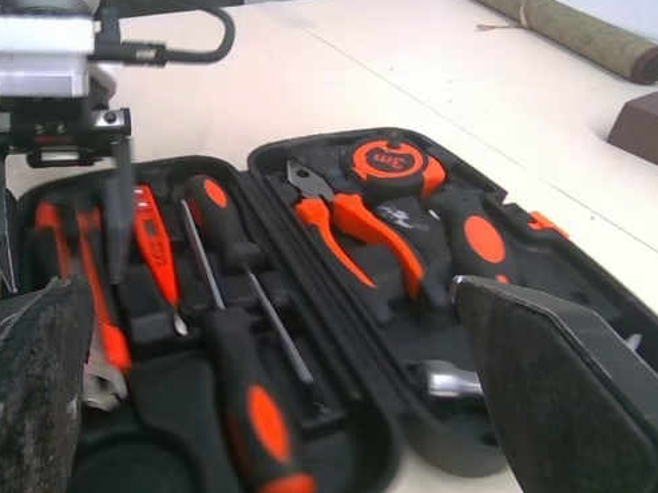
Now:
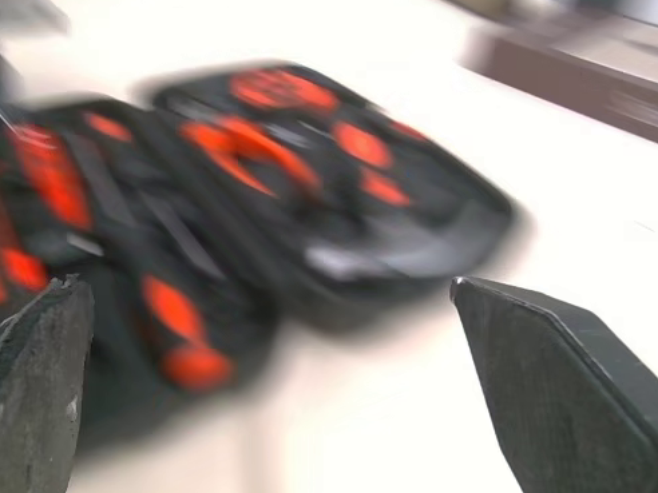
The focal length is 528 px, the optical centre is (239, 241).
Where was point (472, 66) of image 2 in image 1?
[607, 140]
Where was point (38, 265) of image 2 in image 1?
[123, 339]
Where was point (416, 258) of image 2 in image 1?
hidden
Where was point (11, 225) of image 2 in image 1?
[101, 289]
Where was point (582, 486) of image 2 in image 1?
on the gripper
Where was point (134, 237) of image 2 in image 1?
[224, 319]
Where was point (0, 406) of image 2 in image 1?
on the gripper
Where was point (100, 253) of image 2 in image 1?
[185, 332]
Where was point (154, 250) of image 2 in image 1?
[244, 338]
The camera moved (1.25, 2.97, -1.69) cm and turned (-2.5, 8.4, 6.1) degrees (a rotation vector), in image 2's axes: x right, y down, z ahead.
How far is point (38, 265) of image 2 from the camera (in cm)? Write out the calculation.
Match in image 1: (123, 339)
Lens distortion: small
Corrected for the turn = (123, 339) rotated by (2.5, -8.4, -6.1) degrees = (50, 335)
Parallax in y = 335 - 265 = 70 px
Pixels from centre = 335 - 241 = 94 px
Depth = (focal length * move down - pixels from centre * move ahead) / parallax = (528 * 2.97 - 94 * (-1.69)) / 70 = (1568.16 - (-158.86)) / 70 = 1727.02 / 70 = 24.7 cm
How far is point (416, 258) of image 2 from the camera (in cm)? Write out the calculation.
Match in image 1: hidden, so can't triangulate
Depth: about 24.6 cm
